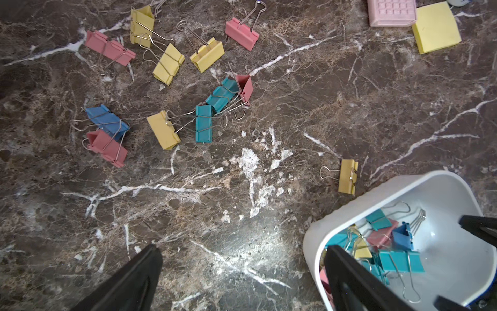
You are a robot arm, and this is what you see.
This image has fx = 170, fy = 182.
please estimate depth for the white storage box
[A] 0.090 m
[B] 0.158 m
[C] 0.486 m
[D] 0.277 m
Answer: D
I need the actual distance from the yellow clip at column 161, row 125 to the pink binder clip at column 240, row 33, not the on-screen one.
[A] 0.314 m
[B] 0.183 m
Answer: B
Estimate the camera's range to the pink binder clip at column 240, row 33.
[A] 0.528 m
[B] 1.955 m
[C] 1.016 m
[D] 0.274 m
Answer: D
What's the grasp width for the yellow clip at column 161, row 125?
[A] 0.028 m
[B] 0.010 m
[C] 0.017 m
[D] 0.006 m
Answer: A
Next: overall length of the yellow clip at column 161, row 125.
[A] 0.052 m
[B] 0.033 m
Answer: A
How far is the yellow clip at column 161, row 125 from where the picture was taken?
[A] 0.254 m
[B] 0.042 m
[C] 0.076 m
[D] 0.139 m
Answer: A
